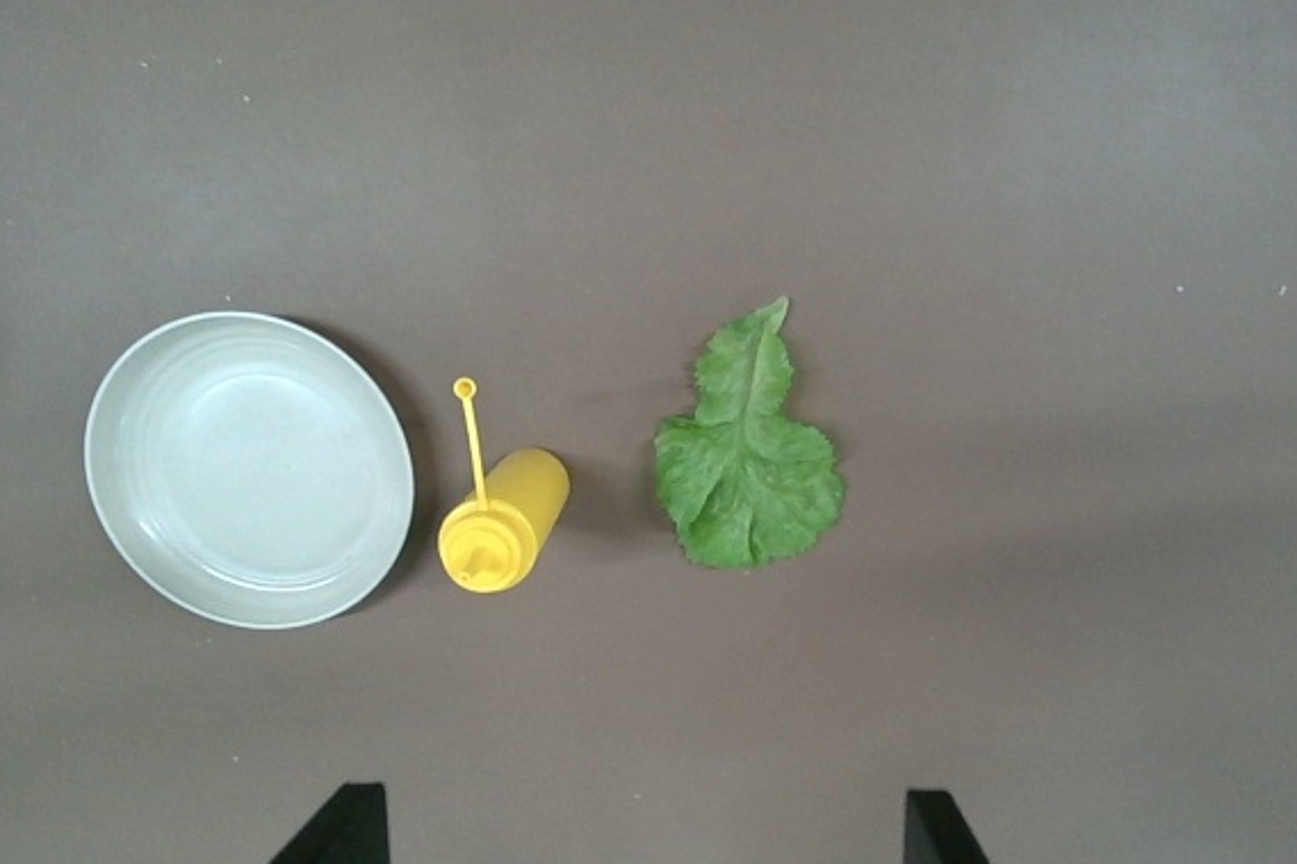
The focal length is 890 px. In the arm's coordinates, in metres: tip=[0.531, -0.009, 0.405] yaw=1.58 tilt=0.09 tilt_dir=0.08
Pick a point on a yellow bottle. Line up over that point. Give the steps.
Yellow bottle: pixel (491, 536)
Where the gripper would land: (684, 460)
Offset right in the image ≈ -0.089 m
Offset up in the image ≈ -0.012 m
Image right, in the arm's axes = (cos(yaw), sin(yaw)) = (cos(1.58), sin(1.58)) = (-0.009, 1.000)
Image up, in the arm's axes = (-sin(yaw), cos(yaw)) = (-1.000, -0.009)
Move = offset right × image right + offset up × image up = -0.089 × (-0.009, 1.000) + (-0.012) × (-1.000, -0.009) = (0.013, -0.089) m
Goal = tip + move = (0.531, -0.009) + (0.013, -0.089) = (0.544, -0.098) m
Distance to move = √(0.013² + (-0.089)²) = 0.090 m
Already lined up (within 0.02 m)? 0.090 ≥ 0.02, so no
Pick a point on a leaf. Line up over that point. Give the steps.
Leaf: pixel (748, 486)
Where the gripper would land: (684, 460)
Offset right in the image ≈ 0.040 m
Offset up in the image ≈ -0.018 m
Image right, in the arm's axes = (cos(yaw), sin(yaw)) = (cos(1.58), sin(1.58)) = (-0.009, 1.000)
Image up, in the arm's axes = (-sin(yaw), cos(yaw)) = (-1.000, -0.009)
Move = offset right × image right + offset up × image up = 0.040 × (-0.009, 1.000) + (-0.018) × (-1.000, -0.009) = (0.018, 0.040) m
Goal = tip + move = (0.531, -0.009) + (0.018, 0.040) = (0.549, 0.031) m
Distance to move = √(0.018² + 0.040²) = 0.044 m
Already lined up (within 0.02 m)? 0.044 ≥ 0.02, so no
